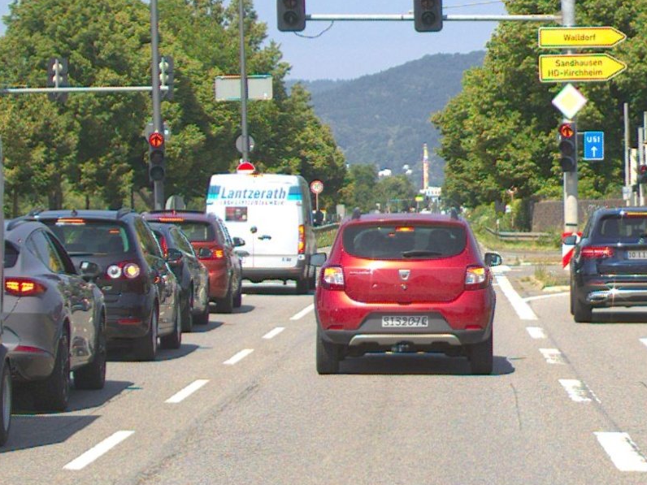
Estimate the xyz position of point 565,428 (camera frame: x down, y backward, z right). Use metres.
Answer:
(1.31, -19.74, 1.72)

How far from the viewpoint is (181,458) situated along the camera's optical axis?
693 inches

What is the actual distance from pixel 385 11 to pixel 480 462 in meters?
47.4

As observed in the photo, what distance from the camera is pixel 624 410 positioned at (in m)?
21.7

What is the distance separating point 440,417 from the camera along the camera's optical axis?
21.0 m

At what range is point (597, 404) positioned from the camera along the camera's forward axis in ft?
72.7

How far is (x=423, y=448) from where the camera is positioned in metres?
18.2

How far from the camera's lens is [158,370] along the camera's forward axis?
26949mm

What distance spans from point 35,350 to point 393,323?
607cm

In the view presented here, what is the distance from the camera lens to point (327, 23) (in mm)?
64044

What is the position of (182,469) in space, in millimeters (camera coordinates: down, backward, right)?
(1369, -16974, -854)

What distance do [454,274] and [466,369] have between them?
1.32m

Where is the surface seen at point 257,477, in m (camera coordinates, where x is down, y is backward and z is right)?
(1.37, -16.41, -0.39)

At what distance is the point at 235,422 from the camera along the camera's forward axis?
20.6m

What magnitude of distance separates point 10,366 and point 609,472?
4.16 meters

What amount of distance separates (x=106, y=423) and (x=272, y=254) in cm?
3217

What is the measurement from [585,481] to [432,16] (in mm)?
48455

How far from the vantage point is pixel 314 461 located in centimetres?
1733
